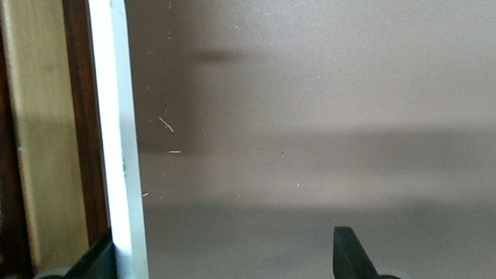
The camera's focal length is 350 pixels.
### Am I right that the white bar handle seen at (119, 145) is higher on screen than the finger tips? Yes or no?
yes

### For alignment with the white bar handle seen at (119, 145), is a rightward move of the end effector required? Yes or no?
no

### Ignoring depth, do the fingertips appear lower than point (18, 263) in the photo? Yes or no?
no

